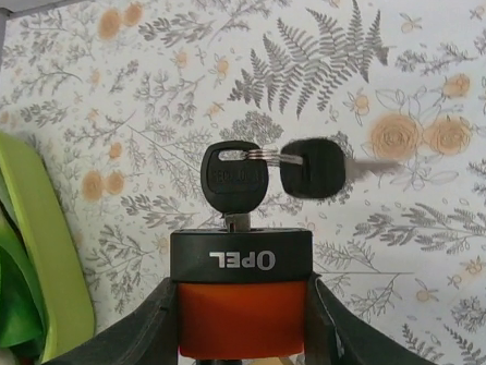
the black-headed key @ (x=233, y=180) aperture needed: 22 mm
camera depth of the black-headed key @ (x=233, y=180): 139 mm
